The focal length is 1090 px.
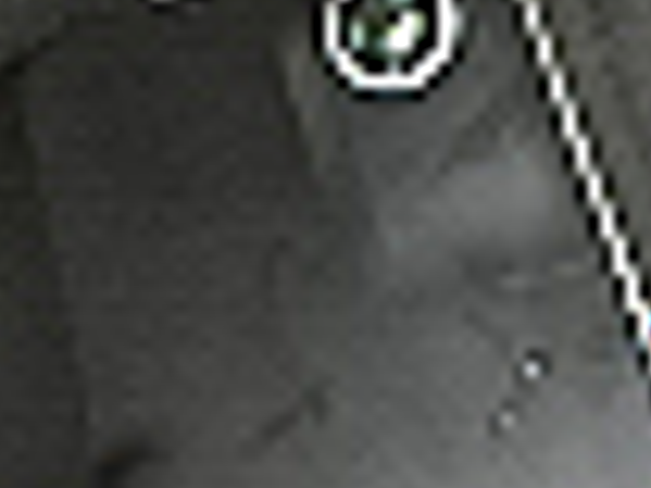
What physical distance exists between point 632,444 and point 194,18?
9.71 inches

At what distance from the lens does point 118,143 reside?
473 millimetres

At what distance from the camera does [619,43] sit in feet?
2.255

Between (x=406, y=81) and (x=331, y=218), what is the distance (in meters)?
0.063

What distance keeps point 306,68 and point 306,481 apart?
16.6 centimetres

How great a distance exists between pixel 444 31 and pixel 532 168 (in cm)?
6.4

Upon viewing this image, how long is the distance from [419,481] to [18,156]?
255 millimetres

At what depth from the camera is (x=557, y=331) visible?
0.414 metres

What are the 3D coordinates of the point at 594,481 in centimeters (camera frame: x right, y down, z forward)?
(9.7, 8.6, 40.6)

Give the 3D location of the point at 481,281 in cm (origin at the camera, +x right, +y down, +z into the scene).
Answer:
(6.0, 1.4, 42.3)

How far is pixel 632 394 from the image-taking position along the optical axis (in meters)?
0.405

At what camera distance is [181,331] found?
1.493 ft

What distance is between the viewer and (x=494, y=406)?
41.8 centimetres

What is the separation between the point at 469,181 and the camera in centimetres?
42.8

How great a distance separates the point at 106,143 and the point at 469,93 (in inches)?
6.29

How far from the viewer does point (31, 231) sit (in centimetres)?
52.0

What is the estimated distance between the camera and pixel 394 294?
0.432 m

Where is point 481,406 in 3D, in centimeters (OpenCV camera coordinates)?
(5.8, 6.1, 41.9)
